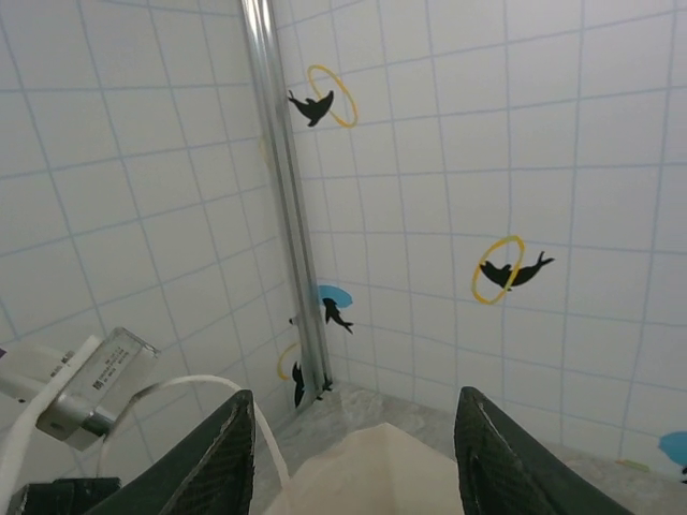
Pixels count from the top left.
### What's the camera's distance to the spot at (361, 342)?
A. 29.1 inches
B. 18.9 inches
A.

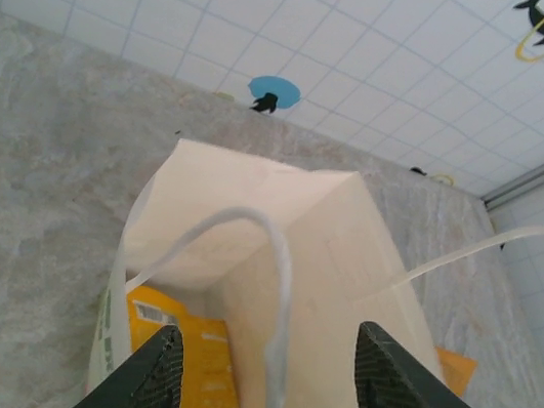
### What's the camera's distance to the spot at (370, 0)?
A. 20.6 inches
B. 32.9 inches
A.

